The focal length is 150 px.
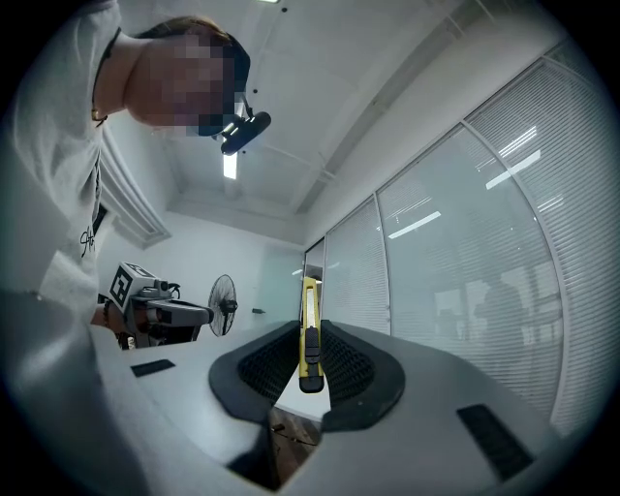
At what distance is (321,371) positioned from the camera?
0.081 m

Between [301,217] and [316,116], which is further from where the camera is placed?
[301,217]

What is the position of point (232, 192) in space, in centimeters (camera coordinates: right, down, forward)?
(-173.9, -120.6, 277.3)

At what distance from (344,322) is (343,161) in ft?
8.464

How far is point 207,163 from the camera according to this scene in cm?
217.0

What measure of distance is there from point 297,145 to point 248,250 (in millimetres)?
2062

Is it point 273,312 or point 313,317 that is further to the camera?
point 273,312

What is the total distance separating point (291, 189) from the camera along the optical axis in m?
3.002

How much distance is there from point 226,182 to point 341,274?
9.008 ft

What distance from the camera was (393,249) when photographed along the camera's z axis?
3.786 feet

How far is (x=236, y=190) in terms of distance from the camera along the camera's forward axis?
286.5cm

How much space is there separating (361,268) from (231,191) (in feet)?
9.674

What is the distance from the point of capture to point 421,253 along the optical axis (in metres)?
0.911

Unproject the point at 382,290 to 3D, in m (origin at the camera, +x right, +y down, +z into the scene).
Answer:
(0.589, 0.356, 1.162)

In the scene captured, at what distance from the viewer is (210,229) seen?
8.148 ft

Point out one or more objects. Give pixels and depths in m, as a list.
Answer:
- utility knife (309, 334): 0.099 m

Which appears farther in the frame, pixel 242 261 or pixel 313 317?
pixel 242 261

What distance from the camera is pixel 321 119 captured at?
166.7 centimetres
